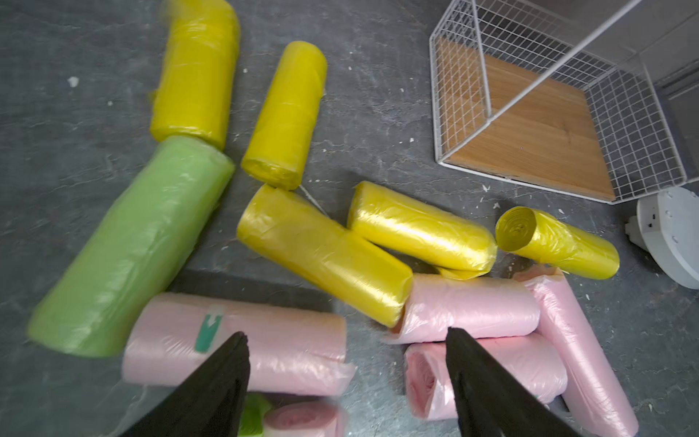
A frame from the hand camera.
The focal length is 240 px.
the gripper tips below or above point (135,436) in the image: above
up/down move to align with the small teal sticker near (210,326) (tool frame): 4 cm down
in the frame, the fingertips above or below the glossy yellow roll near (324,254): below
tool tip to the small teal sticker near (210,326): 11 cm
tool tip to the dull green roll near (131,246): 15 cm
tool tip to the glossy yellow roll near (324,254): 9 cm
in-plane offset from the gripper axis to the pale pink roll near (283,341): 4 cm left, 6 cm down
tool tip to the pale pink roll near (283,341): 9 cm
